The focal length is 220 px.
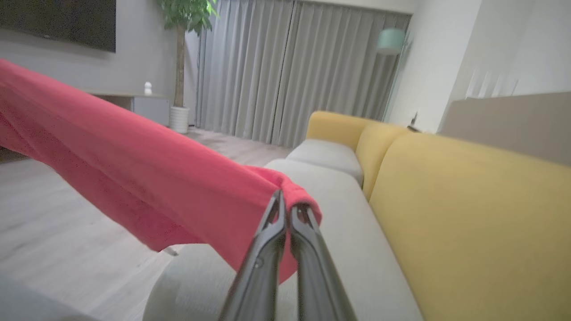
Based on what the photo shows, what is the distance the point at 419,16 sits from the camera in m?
2.332

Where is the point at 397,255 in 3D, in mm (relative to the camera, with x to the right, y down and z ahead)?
(368, 256, 721)

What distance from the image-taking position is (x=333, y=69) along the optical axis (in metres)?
3.085

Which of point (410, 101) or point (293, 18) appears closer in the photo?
point (410, 101)

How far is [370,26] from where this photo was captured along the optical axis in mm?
2850

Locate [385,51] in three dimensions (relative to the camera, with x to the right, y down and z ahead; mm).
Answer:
(1150, -1462, 2499)

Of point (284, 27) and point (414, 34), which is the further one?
point (284, 27)

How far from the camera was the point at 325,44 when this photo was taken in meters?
3.017

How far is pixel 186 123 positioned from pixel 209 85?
0.849 m

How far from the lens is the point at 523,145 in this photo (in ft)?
2.312

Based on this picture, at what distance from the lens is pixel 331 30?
2.954 m

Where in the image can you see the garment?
(134, 178)

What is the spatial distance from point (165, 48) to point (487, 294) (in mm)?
3590

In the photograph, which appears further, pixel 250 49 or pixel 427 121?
pixel 250 49

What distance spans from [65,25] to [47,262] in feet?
6.495

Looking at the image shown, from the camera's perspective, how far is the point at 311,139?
2.426 meters

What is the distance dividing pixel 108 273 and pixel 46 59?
2.006 meters

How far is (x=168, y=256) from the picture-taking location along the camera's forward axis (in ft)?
2.969
